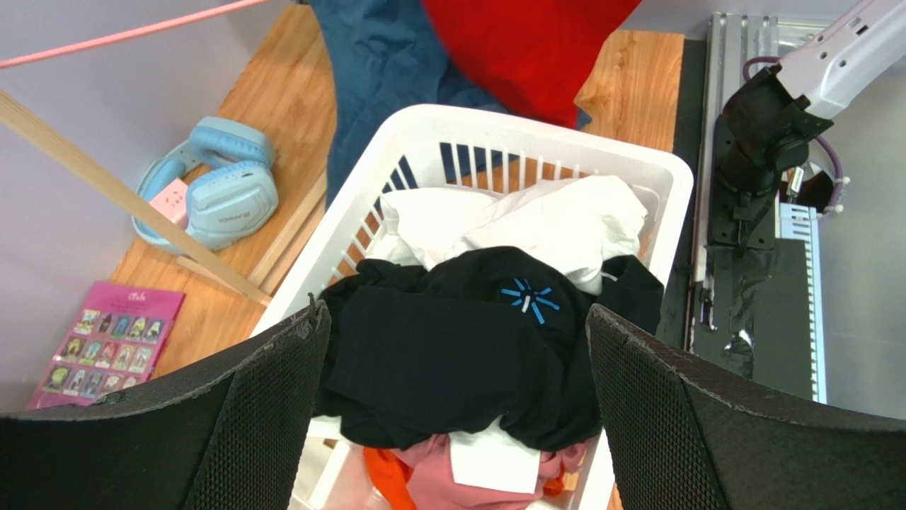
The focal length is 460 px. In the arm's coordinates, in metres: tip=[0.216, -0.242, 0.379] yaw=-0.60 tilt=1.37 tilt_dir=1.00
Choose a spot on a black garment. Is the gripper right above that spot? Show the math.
Black garment: at (457, 351)
Where the gripper would land: (505, 425)
Error right in the picture ~ -0.031 m
Error up in the picture ~ 0.048 m
Picture right, in the arm's axes = (cos(yaw), sin(yaw)) = (cos(-0.60), sin(-0.60)) = (0.825, -0.565)
Picture up, in the arm's axes = (-sin(yaw), cos(yaw)) = (0.565, 0.825)
Move = error right * picture right + error up * picture up = -0.031 * (0.825, -0.565) + 0.048 * (0.565, 0.825) = (0.002, 0.057) m
Target = tip + move = (0.216, -0.242) + (0.002, 0.057) = (0.218, -0.185) m
Distance to move = sqrt(0.002**2 + 0.057**2) = 0.057 m
Lined up (within 0.02 m)? 0.057 >= 0.02, so no
